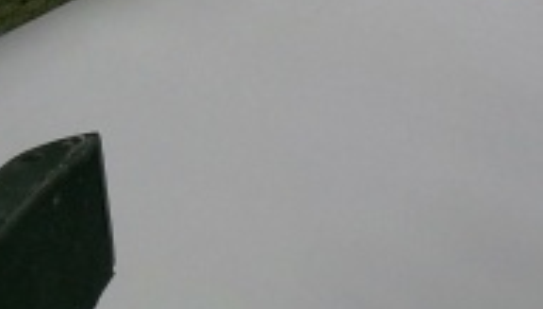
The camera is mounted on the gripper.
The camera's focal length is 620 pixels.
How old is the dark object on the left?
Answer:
The photo can't show how old it is.
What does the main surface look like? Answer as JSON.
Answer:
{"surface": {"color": "light grey", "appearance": "plain and smooth"}}
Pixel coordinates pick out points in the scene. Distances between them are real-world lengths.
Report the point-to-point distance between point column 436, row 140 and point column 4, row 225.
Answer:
About 0.284 meters.
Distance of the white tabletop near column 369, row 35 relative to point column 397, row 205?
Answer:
Straight line: 0.155 meters.
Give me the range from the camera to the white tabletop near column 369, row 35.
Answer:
0.412 meters, roughly.
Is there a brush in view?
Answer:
No, there is no brush in view.
